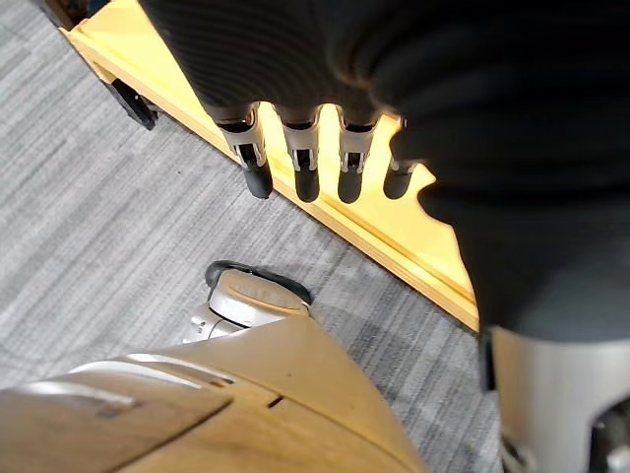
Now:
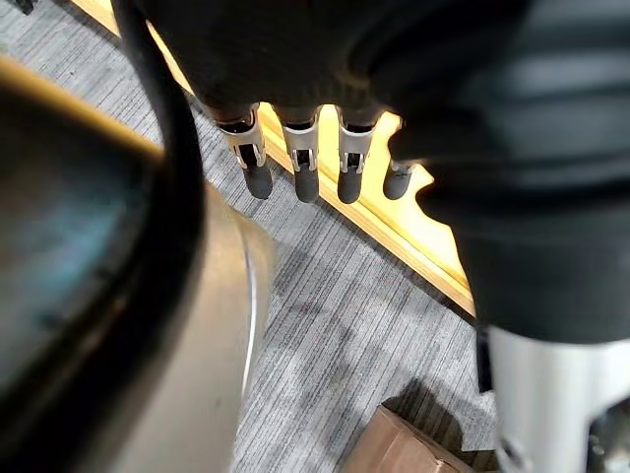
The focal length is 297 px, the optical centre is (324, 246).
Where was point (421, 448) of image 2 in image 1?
out of view
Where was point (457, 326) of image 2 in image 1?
hidden
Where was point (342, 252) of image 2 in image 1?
[420, 329]
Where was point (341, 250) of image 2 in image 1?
[419, 326]
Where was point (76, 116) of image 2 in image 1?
moved
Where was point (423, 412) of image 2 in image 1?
out of view
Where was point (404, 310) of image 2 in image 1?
hidden
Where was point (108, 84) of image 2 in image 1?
[206, 178]
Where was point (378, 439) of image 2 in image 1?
out of view
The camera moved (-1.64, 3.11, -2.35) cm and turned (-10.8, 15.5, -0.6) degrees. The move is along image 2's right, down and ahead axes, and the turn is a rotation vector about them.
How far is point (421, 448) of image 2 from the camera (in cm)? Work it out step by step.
Same point in image 1: out of view, so can't triangulate
Depth by eye: about 49.7 cm
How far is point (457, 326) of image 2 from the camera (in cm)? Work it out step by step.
Same point in image 1: hidden, so can't triangulate
Depth by eye: about 69.0 cm
